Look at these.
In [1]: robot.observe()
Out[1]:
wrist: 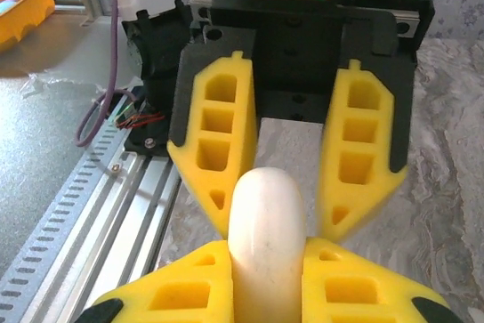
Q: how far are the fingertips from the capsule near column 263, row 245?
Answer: 20mm
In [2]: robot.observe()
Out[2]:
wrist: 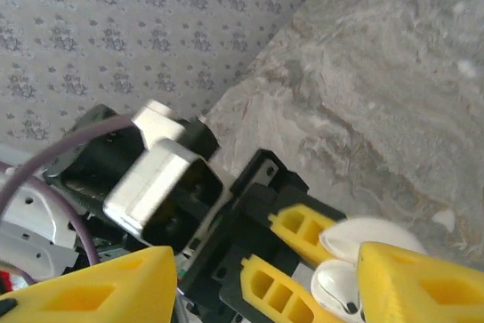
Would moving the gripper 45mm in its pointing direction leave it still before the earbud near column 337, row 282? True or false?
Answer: false
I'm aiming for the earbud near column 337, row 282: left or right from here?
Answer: right
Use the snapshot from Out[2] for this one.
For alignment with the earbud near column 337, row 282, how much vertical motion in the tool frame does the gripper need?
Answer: 45mm down
